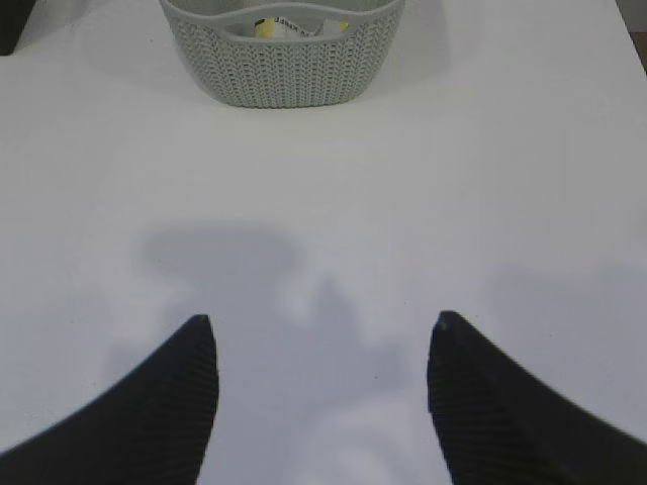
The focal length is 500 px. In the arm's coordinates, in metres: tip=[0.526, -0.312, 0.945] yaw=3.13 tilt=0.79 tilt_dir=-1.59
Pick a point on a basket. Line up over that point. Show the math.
Basket: at (250, 71)
Spot straight below the gripper: (312, 376)
Offset right in the image ≈ -0.038 m
Offset up in the image ≈ 0.181 m
Image right, in the arm's axes = (cos(yaw), sin(yaw)) = (cos(3.13), sin(3.13)) = (-1.000, 0.012)
Image up, in the arm's axes = (-sin(yaw), cos(yaw)) = (-0.012, -1.000)
Move = offset right × image right + offset up × image up = -0.038 × (-1.000, 0.012) + 0.181 × (-0.012, -1.000) = (0.036, -0.181) m
Target = tip + move = (0.526, -0.312) + (0.036, -0.181) = (0.562, -0.493) m
Distance to move = √(0.036² + (-0.181)²) = 0.185 m
Lined up before the move (within 0.02 m)? 0.185 ≥ 0.02, so no
